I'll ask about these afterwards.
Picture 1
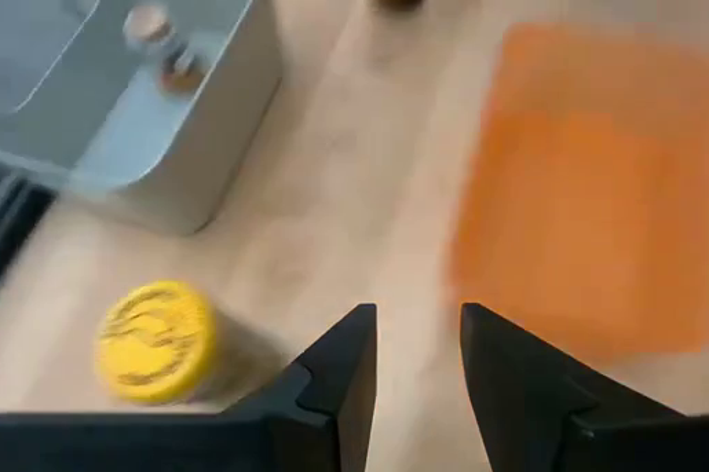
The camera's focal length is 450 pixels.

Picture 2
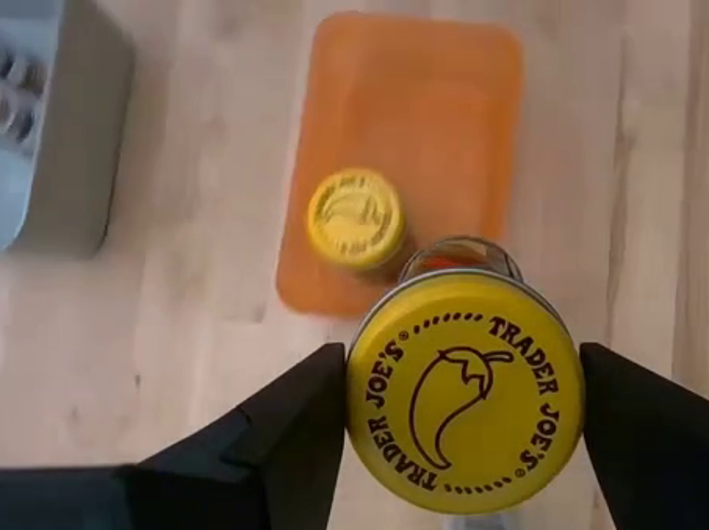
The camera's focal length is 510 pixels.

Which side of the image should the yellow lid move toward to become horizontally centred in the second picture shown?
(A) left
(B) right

A

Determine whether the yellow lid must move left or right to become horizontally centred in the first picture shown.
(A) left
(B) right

B

